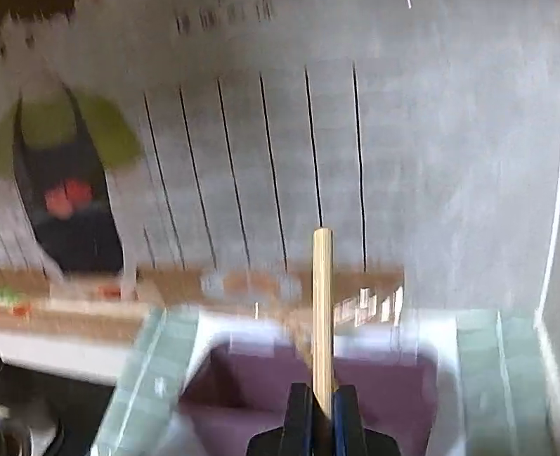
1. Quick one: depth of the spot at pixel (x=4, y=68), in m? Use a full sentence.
The camera is separated from the spot at pixel (x=4, y=68) by 0.426 m.
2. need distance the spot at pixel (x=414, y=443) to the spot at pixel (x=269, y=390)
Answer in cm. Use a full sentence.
The actual distance between the spot at pixel (x=414, y=443) and the spot at pixel (x=269, y=390) is close to 14.2 cm.
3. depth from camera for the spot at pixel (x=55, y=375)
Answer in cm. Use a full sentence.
Seen from the camera, the spot at pixel (x=55, y=375) lies at a depth of 50.0 cm.
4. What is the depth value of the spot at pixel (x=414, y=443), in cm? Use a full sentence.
The estimated depth of the spot at pixel (x=414, y=443) from the camera is 25.4 cm.
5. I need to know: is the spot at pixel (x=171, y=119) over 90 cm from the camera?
No.
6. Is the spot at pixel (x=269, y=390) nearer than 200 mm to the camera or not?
No.
